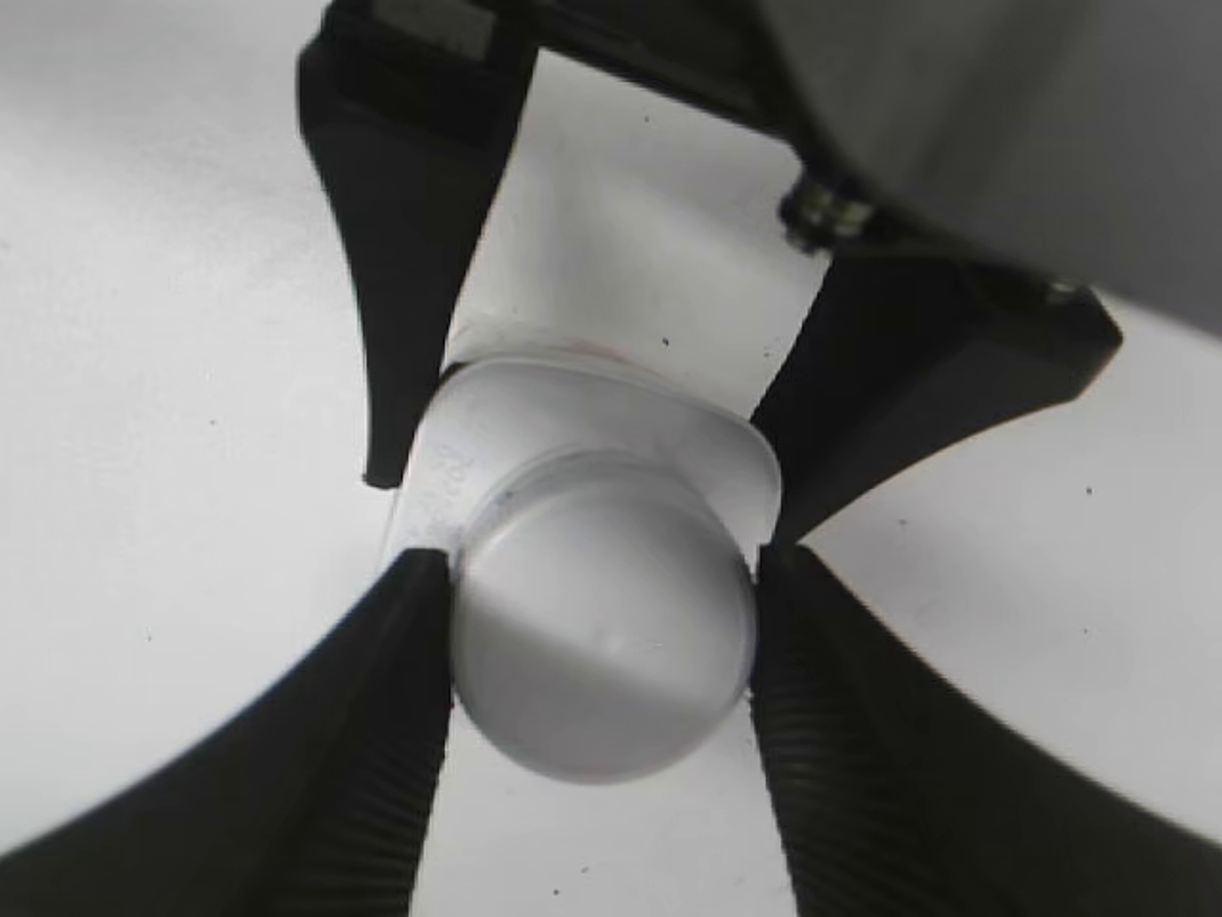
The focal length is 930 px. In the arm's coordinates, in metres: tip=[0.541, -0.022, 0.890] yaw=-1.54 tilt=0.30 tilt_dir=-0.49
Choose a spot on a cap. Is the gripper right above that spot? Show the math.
Cap: at (602, 631)
Going straight down, the gripper lands at: (606, 620)
Error right in the image ≈ -0.001 m
Error up in the image ≈ 0.000 m
Image right, in the arm's axes = (cos(yaw), sin(yaw)) = (cos(-1.54), sin(-1.54)) = (0.031, -1.000)
Image up, in the arm's axes = (-sin(yaw), cos(yaw)) = (1.000, 0.031)
Move = error right · image right + error up · image up = -0.001 · (0.031, -1.000) + 0.000 · (1.000, 0.031) = (0.000, 0.001) m
New position = tip + move = (0.541, -0.022) + (0.000, 0.001) = (0.541, -0.021) m
Distance to move = √(0.000² + 0.001²) = 0.001 m
Lined up (within 0.02 m)? 0.001 < 0.02, so yes
